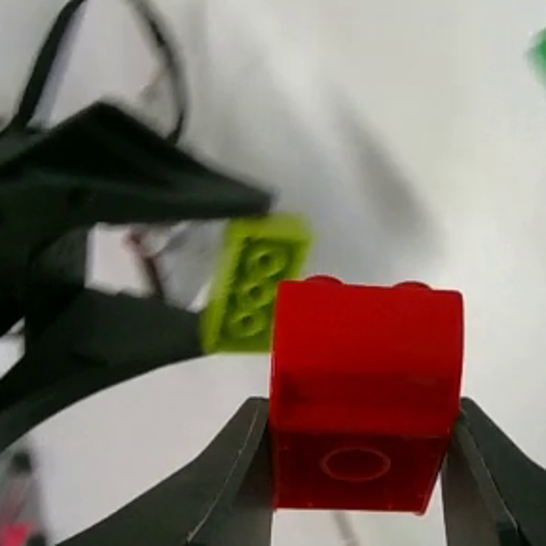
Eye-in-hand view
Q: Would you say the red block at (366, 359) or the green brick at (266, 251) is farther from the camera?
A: The green brick.
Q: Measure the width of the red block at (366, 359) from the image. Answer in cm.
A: 3.2 cm.
